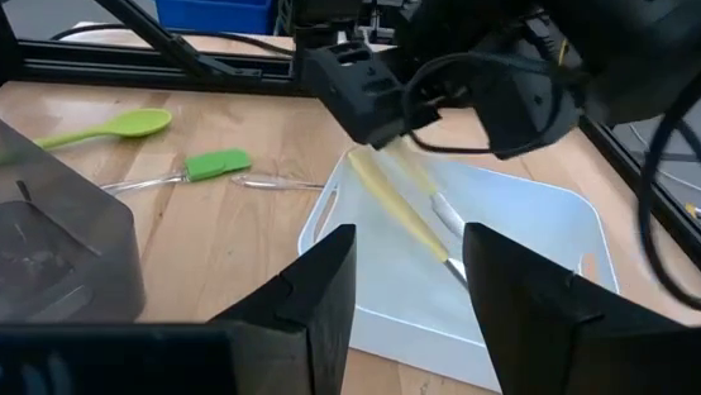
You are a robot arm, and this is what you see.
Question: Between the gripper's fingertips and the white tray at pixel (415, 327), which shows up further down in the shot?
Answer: the white tray at pixel (415, 327)

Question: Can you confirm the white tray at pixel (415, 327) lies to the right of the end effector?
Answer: yes

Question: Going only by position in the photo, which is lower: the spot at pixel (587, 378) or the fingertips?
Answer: the spot at pixel (587, 378)

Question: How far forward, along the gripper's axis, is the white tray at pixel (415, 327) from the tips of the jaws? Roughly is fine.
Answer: 9 centimeters

